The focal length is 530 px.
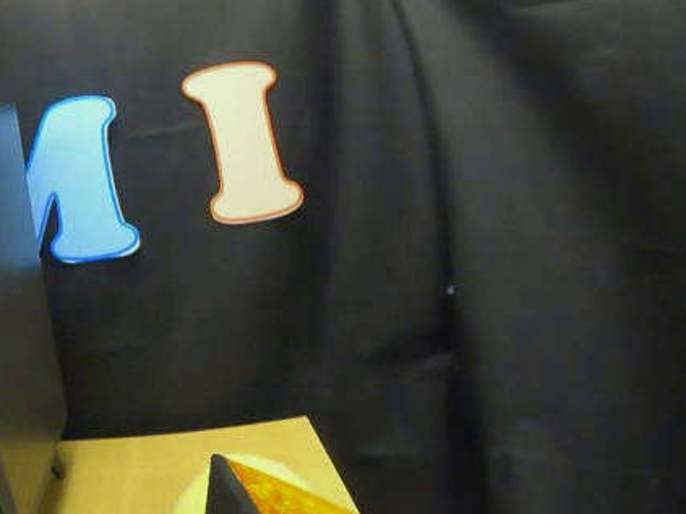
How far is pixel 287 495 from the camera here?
4.83 inches

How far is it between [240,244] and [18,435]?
0.537 m

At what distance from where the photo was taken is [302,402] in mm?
950

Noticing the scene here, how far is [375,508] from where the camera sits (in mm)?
1035

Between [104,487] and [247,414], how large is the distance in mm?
349

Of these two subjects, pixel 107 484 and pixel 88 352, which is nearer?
pixel 107 484

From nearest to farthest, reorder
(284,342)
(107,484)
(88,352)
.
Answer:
(107,484), (88,352), (284,342)

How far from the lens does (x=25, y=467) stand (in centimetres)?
38.5

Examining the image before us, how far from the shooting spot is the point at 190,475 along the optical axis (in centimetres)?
64.5

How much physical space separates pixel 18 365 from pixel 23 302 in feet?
0.306

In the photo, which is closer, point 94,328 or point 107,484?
point 107,484

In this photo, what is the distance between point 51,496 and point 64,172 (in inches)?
21.74

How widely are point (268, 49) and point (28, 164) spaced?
485 millimetres

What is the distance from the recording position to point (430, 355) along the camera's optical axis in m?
0.980

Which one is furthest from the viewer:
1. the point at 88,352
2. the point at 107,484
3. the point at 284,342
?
the point at 284,342

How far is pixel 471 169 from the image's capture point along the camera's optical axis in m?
0.872

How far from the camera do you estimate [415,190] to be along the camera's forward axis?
92.1 centimetres

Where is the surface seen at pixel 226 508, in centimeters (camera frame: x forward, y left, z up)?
(12.2, 2.4, -7.5)

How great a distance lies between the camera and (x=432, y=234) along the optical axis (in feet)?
3.040

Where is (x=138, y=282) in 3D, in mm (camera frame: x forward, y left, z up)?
(786, 328, -49)

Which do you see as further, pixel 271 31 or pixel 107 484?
pixel 271 31

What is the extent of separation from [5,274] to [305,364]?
2.012 ft

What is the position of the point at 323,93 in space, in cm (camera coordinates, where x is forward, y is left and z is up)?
(90.6, 1.5, 32.7)
